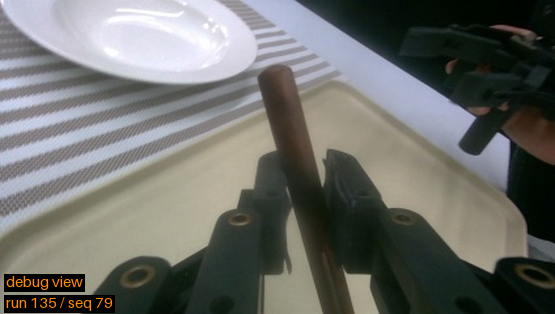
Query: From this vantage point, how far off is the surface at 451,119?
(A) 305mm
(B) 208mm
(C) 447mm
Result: (C) 447mm
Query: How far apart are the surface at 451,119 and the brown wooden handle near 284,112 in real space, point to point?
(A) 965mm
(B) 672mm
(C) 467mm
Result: (C) 467mm
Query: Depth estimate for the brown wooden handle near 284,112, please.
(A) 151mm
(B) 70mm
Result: (B) 70mm
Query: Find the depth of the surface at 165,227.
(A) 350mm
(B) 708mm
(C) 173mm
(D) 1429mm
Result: (C) 173mm
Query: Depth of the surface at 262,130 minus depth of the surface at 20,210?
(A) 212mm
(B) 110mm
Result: (B) 110mm
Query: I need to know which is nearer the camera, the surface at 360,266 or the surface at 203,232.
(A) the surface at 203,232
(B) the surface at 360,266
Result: (B) the surface at 360,266
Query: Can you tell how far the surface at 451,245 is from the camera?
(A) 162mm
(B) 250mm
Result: (B) 250mm
